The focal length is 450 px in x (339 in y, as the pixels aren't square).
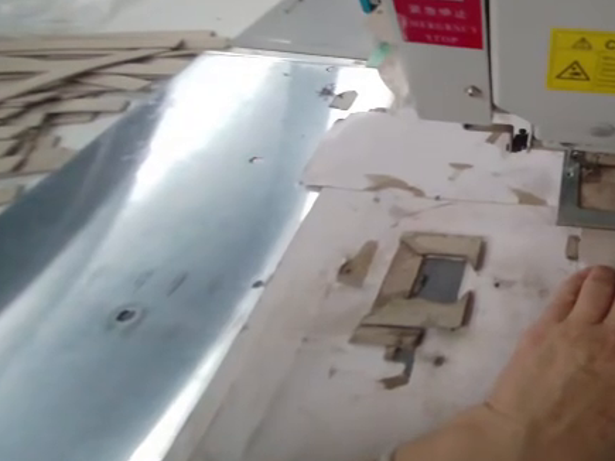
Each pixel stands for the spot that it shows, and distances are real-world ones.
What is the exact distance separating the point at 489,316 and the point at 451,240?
0.068 m

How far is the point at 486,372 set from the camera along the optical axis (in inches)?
10.87

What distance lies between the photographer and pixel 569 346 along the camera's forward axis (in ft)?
0.723

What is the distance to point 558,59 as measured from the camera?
0.152 meters

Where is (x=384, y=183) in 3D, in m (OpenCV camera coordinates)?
(0.049, -0.043, 0.365)

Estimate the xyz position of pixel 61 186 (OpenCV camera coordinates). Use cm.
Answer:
(-18.5, -5.9, 51.5)

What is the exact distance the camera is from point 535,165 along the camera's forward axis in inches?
13.10

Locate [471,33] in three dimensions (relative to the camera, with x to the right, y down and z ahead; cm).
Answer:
(5.5, -10.3, 16.4)

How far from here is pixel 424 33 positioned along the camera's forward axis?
17.5 cm

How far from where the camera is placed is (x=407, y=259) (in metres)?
0.328

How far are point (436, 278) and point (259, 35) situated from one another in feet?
1.448

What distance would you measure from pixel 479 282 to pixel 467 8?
0.740 ft

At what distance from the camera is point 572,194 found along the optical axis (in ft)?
0.926

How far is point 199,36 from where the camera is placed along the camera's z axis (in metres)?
0.581

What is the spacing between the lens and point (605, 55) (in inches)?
5.49
